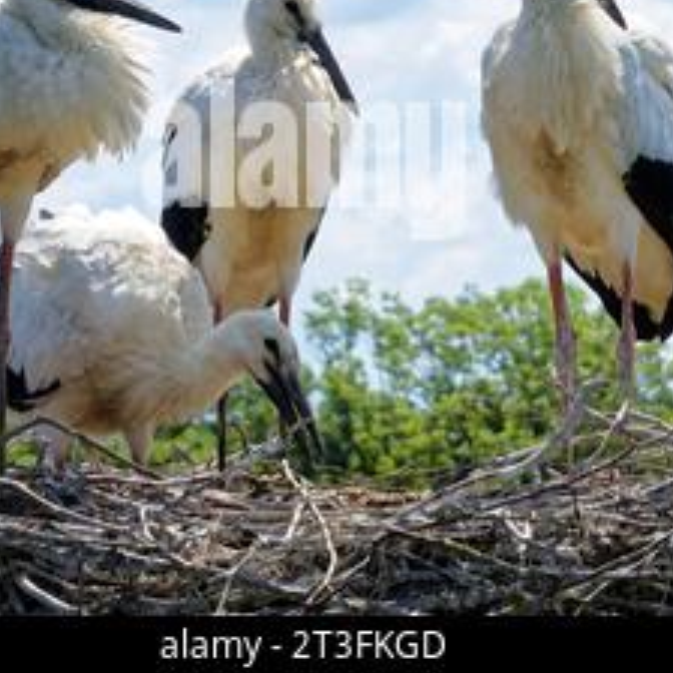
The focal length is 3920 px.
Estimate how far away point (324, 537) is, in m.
9.70
